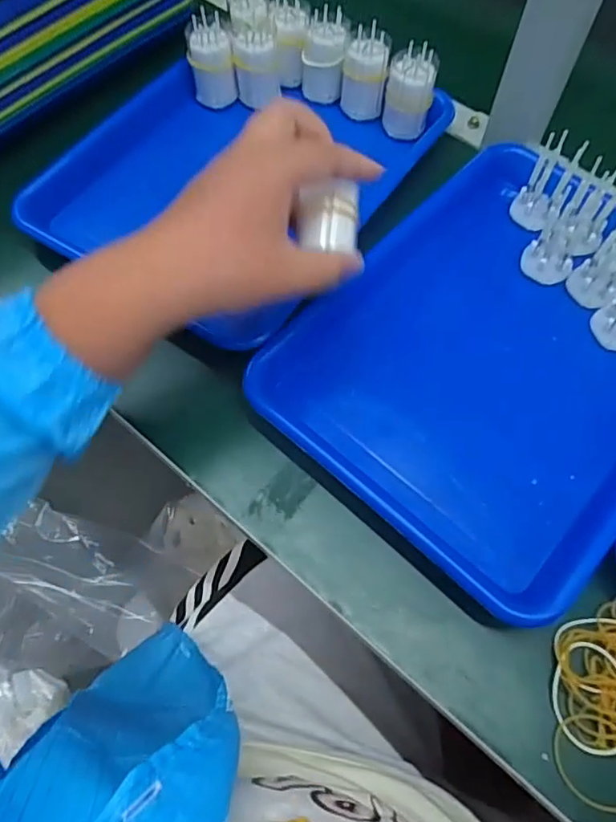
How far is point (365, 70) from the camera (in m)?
0.477
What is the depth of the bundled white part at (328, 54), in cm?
50.2
